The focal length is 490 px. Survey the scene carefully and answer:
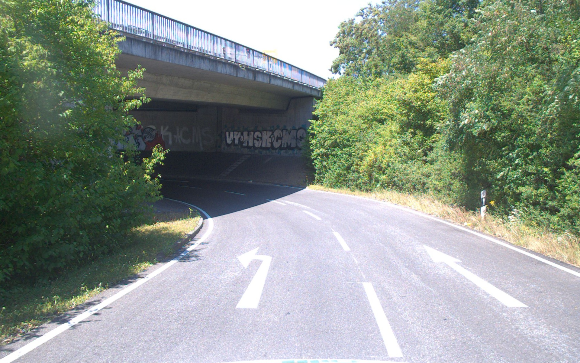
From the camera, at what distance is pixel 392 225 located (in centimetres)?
1426

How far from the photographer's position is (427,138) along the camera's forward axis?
78.3 feet

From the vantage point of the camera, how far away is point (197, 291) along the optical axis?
6632 millimetres

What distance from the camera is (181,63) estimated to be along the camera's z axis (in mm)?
17620

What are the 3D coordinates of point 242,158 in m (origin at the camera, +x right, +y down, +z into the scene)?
(-4.42, -1.65, 41.06)

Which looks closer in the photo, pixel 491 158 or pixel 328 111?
pixel 491 158

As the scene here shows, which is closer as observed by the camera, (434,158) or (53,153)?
(53,153)

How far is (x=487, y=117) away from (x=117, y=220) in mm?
9504

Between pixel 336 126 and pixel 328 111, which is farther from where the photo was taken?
pixel 328 111

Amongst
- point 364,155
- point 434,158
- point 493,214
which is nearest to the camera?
point 493,214

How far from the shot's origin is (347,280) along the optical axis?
7433mm

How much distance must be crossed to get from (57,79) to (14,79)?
148 cm

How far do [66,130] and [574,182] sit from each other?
406 inches

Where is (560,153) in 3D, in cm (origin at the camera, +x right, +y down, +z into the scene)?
(585, -53, 1073)

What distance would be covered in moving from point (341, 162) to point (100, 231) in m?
20.8

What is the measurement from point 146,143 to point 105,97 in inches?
1588

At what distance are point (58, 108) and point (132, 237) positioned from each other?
3.16 meters

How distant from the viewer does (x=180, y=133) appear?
46294 mm

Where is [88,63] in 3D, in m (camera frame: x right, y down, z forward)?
(-3.83, -2.03, 9.07)

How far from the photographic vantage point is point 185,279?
7448 millimetres

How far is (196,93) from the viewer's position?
24518mm

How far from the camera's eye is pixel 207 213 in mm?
19688

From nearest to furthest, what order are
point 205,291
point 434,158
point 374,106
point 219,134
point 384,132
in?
1. point 205,291
2. point 434,158
3. point 384,132
4. point 374,106
5. point 219,134
